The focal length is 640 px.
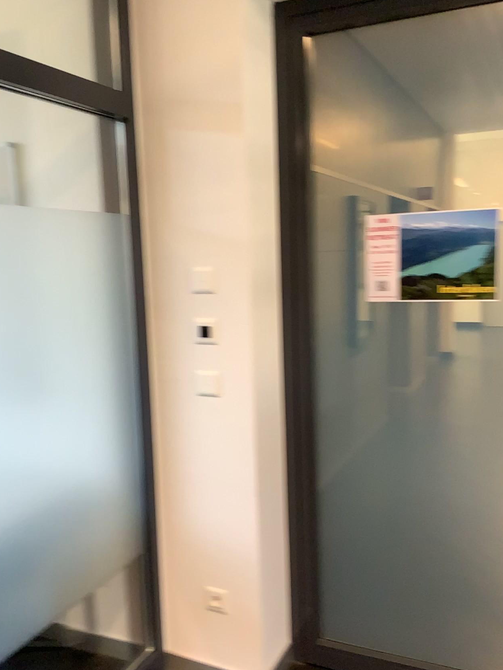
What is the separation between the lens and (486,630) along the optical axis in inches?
105

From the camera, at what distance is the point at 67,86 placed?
1.94m

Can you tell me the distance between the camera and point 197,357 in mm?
2205

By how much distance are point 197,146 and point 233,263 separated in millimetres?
401

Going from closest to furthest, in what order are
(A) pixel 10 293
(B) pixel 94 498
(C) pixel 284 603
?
1. (A) pixel 10 293
2. (B) pixel 94 498
3. (C) pixel 284 603

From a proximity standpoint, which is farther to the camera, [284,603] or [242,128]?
[284,603]

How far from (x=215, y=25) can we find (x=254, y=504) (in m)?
1.61

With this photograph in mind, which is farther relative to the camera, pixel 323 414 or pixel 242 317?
pixel 323 414

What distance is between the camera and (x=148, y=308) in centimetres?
227

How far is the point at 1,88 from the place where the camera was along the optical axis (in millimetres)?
1745

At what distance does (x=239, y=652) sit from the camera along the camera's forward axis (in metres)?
2.29

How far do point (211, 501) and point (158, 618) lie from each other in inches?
22.9

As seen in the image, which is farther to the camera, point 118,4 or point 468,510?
point 468,510

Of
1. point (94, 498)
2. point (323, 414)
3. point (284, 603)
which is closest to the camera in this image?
point (94, 498)

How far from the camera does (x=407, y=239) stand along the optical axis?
2.15 meters

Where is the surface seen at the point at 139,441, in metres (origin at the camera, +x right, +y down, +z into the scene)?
(-0.41, 0.39, 2.35)

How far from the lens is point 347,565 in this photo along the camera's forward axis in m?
3.25

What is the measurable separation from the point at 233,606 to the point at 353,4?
2089 millimetres

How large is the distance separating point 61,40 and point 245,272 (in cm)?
105

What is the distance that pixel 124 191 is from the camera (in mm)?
2228

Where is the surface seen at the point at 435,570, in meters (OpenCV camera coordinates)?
(0.90, 1.16, 3.17)

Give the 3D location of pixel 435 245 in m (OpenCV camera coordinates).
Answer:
(0.60, -0.29, 2.12)

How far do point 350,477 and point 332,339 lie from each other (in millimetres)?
989
